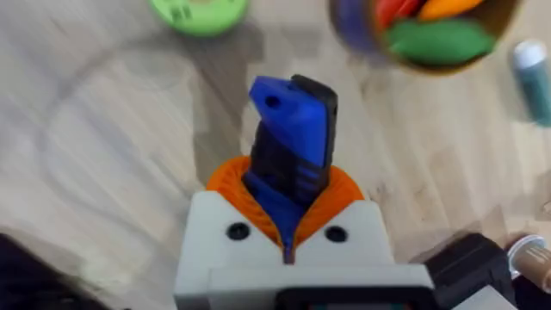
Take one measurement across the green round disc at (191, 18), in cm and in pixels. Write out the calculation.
Physical size ≈ 6.8 cm
Edge pixels: (161, 18), (242, 18)
Apparent size = 242 - 161 = 81 px
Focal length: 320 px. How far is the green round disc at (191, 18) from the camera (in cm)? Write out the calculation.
Depth = focal length · physical size / apparent size = 320 · 6.8 / 81 = 26.9 cm
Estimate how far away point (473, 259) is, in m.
0.469
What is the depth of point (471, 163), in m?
0.453
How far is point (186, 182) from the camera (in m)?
0.338
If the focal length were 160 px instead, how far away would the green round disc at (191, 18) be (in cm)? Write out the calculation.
Depth = focal length · physical size / apparent size = 160 · 6.8 / 81 = 13.4 cm
